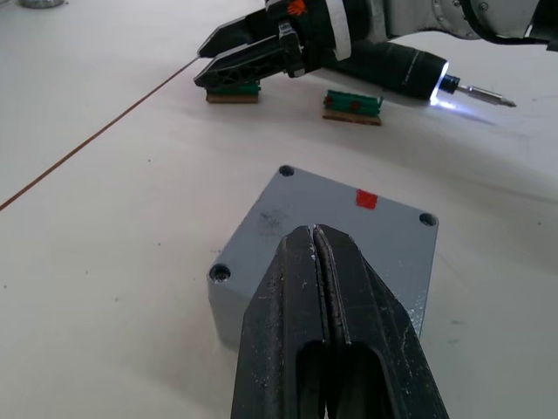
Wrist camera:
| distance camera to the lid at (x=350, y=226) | 146 mm |
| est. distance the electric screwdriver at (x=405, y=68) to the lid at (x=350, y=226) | 227 mm |
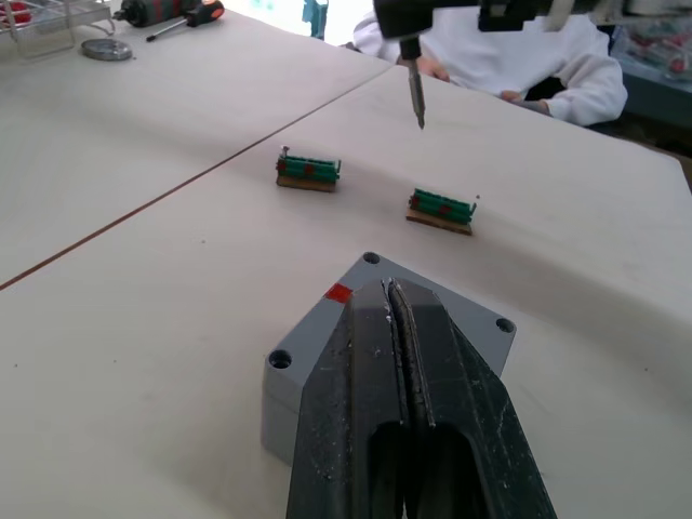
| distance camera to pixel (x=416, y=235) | 311 mm |
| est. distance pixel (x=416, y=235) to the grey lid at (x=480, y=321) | 141 mm |
